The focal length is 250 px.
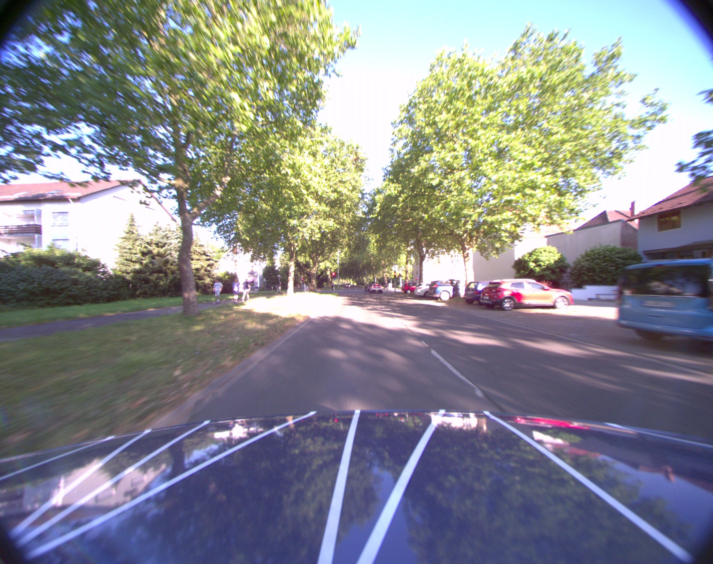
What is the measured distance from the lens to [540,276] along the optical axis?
75.9 ft

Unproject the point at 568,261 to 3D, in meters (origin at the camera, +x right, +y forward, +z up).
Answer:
(21.05, 25.08, 2.29)

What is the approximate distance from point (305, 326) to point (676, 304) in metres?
9.70

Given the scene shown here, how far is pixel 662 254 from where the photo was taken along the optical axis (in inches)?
609

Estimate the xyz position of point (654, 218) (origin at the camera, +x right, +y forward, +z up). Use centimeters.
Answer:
(2087, 1761, 466)

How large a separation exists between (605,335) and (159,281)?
116 ft

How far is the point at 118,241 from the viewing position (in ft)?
93.9

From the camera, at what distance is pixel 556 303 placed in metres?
11.9

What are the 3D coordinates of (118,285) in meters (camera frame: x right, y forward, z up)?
(-22.89, 23.96, -0.02)

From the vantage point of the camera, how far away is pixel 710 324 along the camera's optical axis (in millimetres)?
4306

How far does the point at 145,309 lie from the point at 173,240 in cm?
2127

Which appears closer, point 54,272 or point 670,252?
point 670,252

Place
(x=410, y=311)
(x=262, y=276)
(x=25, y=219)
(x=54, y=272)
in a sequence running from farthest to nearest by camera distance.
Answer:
(x=262, y=276) → (x=25, y=219) → (x=54, y=272) → (x=410, y=311)

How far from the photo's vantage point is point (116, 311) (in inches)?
523

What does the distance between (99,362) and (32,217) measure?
38.2 meters

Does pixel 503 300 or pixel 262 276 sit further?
pixel 262 276

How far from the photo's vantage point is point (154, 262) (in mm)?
27474

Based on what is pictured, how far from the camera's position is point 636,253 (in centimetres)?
1865

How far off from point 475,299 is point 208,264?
115 ft

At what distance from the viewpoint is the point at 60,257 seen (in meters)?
19.0

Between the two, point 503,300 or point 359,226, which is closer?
point 503,300

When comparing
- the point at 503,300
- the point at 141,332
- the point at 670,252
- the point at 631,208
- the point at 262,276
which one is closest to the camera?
the point at 141,332

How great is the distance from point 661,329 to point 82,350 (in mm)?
12127
